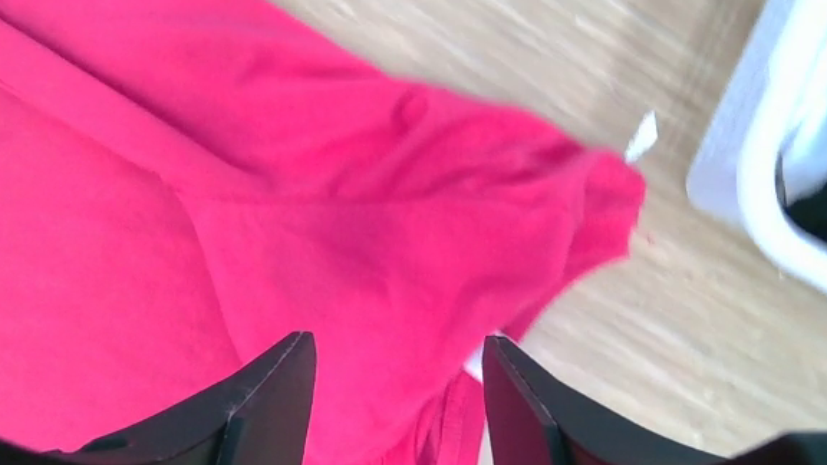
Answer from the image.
From the wrist camera view, how far is the cloth at column 184, row 184 from the fingertips? Answer in mm. Return JSON.
Answer:
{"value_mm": 175}
How far forward must the end effector still travel before its fingertips draw even with the small white scrap at column 648, row 134? Answer in mm. Return JSON.
Answer:
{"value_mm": 177}
How should I move, left or right, to get my gripper in line with the small white scrap at column 648, row 134? Return JSON.
Answer:
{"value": "right"}
